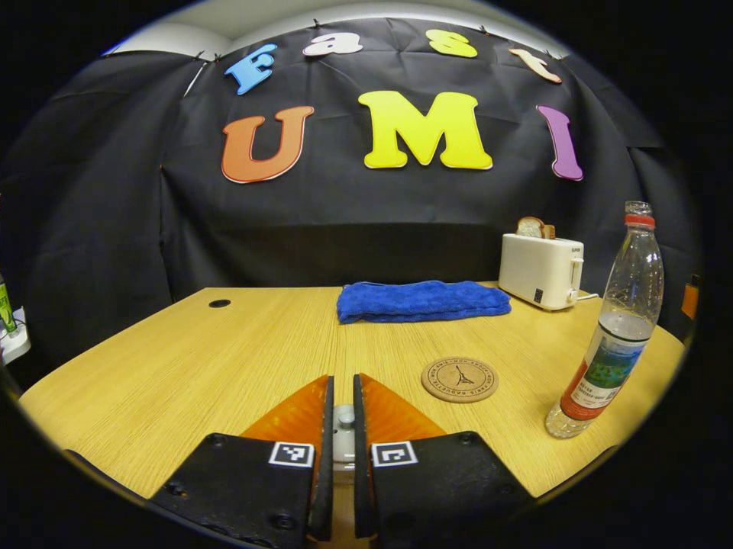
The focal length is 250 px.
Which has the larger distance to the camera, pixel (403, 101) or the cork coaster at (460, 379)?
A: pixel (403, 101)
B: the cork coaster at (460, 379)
A
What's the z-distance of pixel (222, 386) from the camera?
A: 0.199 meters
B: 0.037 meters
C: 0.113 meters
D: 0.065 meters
A
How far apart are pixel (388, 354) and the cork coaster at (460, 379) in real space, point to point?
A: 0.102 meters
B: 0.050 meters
A
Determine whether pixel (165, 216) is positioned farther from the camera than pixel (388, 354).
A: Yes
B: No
A
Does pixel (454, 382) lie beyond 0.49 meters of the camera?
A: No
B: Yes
A
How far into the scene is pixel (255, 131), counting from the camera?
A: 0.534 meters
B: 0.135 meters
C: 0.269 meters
A
